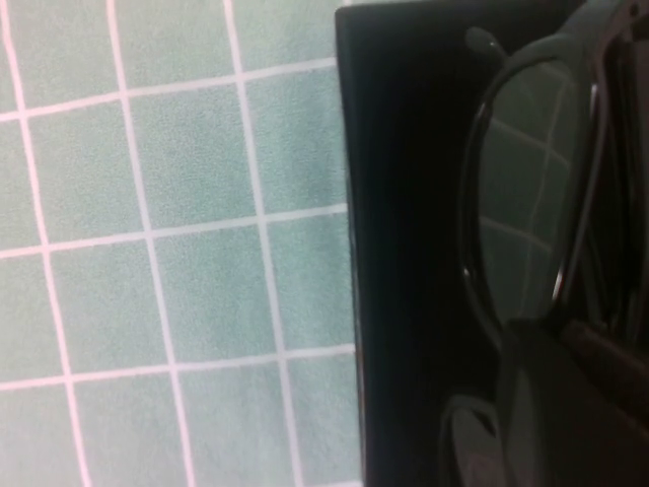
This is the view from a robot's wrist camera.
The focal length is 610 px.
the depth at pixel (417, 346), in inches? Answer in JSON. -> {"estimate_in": 7.6}
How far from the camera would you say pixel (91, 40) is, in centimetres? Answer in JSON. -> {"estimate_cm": 20.3}
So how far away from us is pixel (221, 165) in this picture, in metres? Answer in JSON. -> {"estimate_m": 0.201}
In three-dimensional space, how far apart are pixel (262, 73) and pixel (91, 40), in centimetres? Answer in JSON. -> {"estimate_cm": 5.8}
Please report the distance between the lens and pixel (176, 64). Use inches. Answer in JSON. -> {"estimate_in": 7.9}
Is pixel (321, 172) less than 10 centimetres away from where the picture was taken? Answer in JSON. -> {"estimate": false}
